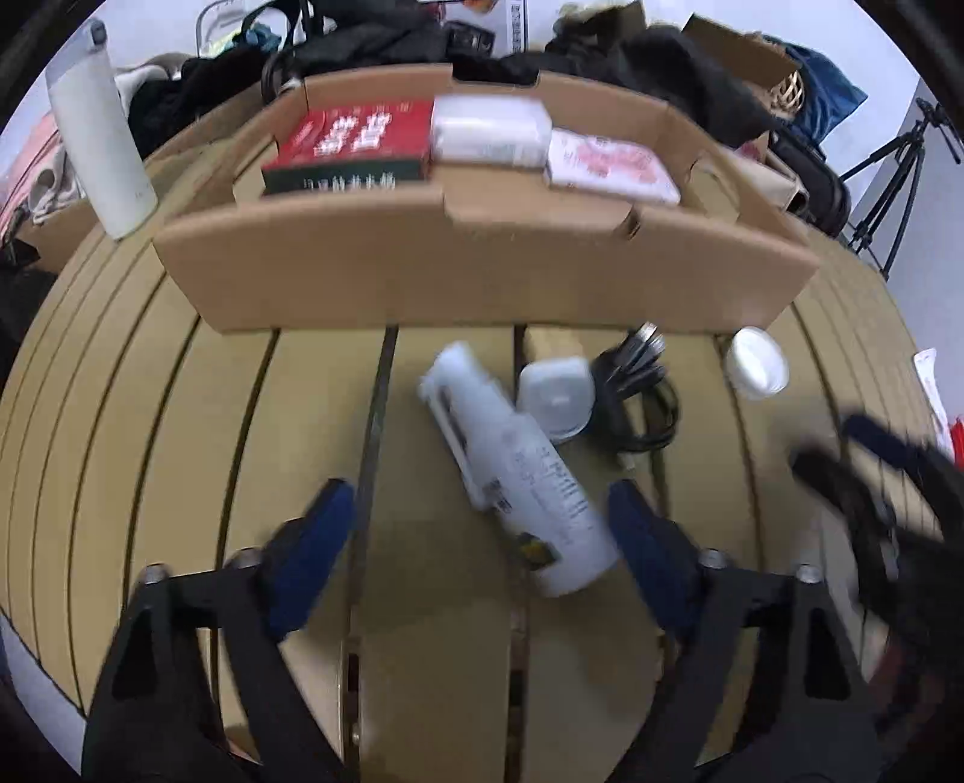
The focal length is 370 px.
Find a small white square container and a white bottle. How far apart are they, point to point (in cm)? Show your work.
Small white square container: at (557, 397), depth ≈ 12.8 cm
White bottle: at (517, 470), depth ≈ 11.1 cm
Offset in the image plane ≈ 2.7 cm
Depth offset = 12.8 - 11.1 = 1.7 cm
Total distance = sqrt(offset in the image plane^2 + depth offset^2) = sqrt(2.7^2 + 1.7^2) = 3.2 cm
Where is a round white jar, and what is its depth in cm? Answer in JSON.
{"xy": [755, 371], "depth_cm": 15.1}
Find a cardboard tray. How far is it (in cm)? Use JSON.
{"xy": [482, 271], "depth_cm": 13.5}
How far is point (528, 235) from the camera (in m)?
0.119
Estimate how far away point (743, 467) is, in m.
0.141
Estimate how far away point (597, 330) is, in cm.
17.0
